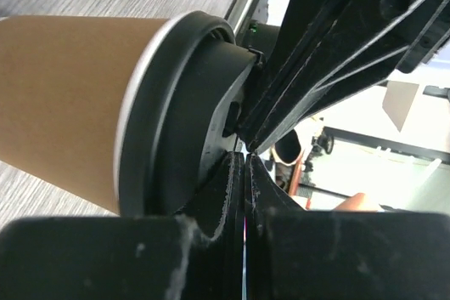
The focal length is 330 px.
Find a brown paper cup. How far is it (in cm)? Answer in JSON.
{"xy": [53, 74], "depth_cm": 10.6}
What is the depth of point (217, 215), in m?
0.077
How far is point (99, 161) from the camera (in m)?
0.096
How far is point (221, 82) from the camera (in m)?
0.105
